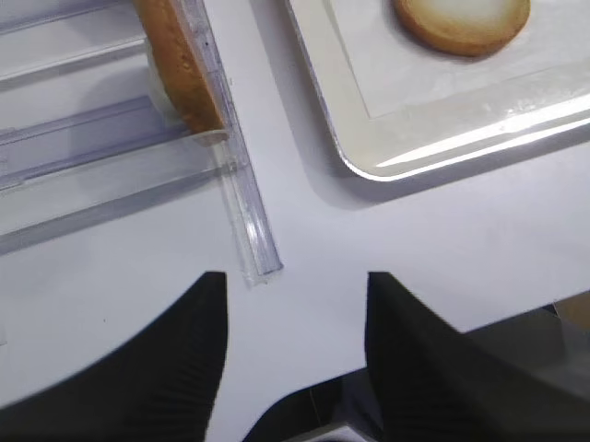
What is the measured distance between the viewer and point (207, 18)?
0.326m

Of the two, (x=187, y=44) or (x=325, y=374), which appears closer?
(x=187, y=44)

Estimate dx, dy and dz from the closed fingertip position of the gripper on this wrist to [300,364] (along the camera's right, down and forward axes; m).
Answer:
(0.001, 0.070, 0.148)

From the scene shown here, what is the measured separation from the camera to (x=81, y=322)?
0.903ft

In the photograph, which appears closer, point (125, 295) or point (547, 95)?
point (125, 295)

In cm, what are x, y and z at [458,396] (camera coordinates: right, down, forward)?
(2.3, 2.7, 6.3)

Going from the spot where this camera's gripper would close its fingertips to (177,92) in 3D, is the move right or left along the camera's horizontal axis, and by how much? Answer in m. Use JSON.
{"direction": "left", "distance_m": 0.059}

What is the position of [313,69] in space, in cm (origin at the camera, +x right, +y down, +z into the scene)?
(1.2, -8.8, 30.4)

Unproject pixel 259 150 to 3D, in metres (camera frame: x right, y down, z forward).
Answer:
(-0.025, -0.033, 0.303)

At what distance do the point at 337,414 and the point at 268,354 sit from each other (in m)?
0.052

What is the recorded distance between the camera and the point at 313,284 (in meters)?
0.281

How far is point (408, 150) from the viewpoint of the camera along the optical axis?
0.989ft

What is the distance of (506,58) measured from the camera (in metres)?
0.319

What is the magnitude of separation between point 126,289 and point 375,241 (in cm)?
15.8

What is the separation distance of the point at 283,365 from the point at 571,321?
0.176 m

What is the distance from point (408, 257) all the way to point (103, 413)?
9.76 inches

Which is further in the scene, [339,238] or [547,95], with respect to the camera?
[547,95]

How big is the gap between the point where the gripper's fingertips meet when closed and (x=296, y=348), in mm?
162

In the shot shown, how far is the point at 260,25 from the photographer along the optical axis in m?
0.325

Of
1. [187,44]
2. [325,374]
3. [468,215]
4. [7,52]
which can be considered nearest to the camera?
[187,44]

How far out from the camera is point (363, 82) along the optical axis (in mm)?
313

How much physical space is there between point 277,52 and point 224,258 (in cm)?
14.9

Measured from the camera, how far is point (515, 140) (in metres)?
0.299

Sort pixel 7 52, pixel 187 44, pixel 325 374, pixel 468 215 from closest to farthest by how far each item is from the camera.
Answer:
pixel 187 44, pixel 325 374, pixel 468 215, pixel 7 52

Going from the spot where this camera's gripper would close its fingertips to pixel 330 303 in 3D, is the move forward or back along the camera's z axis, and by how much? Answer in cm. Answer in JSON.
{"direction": "forward", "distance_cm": 15.7}

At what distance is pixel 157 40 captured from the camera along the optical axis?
0.698ft

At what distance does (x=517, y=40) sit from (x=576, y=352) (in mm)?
211
